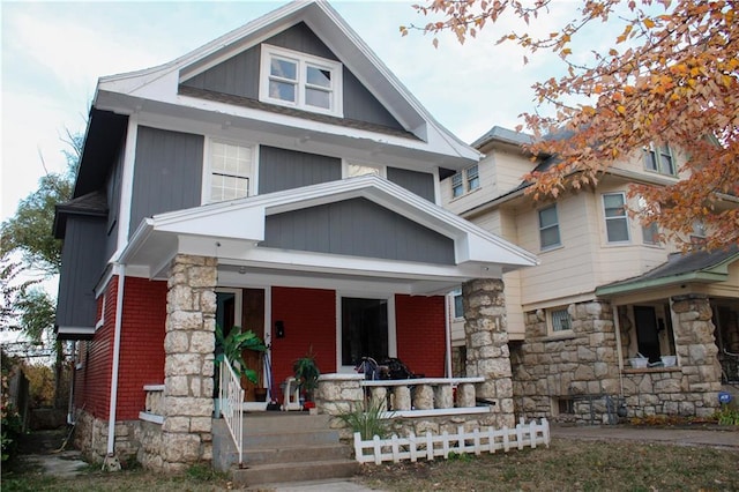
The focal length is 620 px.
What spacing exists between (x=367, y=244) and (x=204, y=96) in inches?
161

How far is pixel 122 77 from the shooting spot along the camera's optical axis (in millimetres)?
10078

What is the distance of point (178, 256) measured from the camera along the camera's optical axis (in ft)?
27.1

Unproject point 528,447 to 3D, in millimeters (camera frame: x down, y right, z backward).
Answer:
(3220, 2537, -9836)

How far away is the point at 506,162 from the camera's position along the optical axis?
1838 cm

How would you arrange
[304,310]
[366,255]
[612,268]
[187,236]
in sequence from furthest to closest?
[612,268] → [304,310] → [366,255] → [187,236]

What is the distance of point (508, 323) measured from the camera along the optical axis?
17.2m

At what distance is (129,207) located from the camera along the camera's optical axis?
10.2m

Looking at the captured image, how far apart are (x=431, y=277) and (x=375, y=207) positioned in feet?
5.19

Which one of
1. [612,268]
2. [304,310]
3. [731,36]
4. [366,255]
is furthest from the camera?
[612,268]

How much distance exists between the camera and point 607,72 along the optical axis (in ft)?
24.1

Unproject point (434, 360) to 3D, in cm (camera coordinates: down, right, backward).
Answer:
(245, 139, -1311)

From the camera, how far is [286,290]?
39.0ft

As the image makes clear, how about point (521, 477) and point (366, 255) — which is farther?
point (366, 255)

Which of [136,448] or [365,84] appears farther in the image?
[365,84]

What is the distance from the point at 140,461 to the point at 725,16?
31.2 feet

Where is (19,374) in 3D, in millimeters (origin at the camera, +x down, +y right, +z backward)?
(2896, -7882, -13844)

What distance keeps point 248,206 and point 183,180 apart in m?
2.94

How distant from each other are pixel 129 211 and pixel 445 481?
658cm

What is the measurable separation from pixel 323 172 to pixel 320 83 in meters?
2.02

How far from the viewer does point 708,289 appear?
14.2 m

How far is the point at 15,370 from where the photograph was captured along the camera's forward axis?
531 inches

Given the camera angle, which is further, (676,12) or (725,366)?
(725,366)
